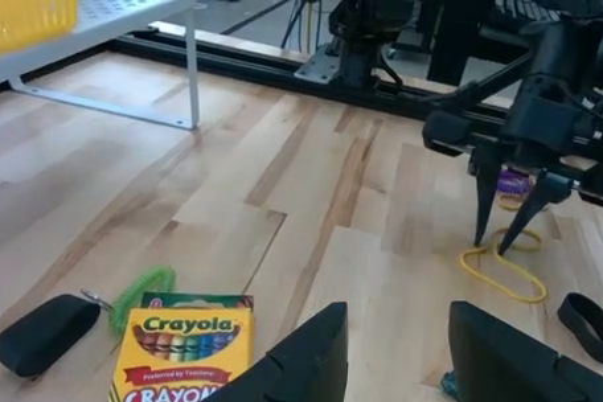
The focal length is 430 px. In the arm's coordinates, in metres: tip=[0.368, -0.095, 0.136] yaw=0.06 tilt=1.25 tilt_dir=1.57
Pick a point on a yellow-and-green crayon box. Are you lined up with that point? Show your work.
Yellow-and-green crayon box: pixel (184, 355)
Where the gripper would land, going straight down: below the image
Error right in the image ≈ -0.090 m
Error up in the image ≈ 0.076 m
Image right, in the arm's axes = (cos(yaw), sin(yaw)) = (cos(0.06), sin(0.06)) = (0.998, 0.060)
Image up, in the arm's axes = (-sin(yaw), cos(yaw)) = (-0.060, 0.998)
Move = error right × image right + error up × image up = -0.090 × (0.998, 0.060) + 0.076 × (-0.060, 0.998) = (-0.094, 0.070) m
Goal = tip + move = (0.368, -0.095) + (-0.094, 0.070) = (0.274, -0.025) m
Distance to move = √((-0.094)² + 0.070²) = 0.117 m
Lined up (within 0.02 m)? 0.117 ≥ 0.02, so no
